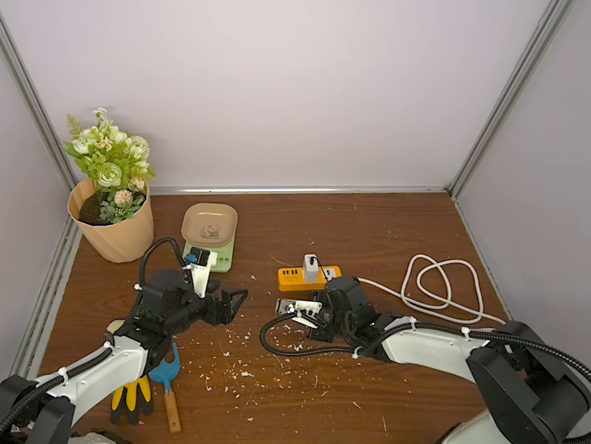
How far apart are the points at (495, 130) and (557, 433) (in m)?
0.842
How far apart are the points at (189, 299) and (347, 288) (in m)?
0.294
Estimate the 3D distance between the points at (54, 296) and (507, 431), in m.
0.992
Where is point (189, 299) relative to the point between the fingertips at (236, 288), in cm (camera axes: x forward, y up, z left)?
-9.2, -0.5, 8.8
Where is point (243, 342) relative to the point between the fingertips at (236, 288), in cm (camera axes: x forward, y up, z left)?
7.5, -13.5, -1.4
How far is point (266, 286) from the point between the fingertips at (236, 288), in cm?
18.6
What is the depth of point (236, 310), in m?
0.781
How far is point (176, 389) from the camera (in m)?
0.858
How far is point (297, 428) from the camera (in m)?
0.806
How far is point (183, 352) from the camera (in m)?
0.909
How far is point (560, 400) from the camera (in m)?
0.455
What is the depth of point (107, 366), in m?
0.550
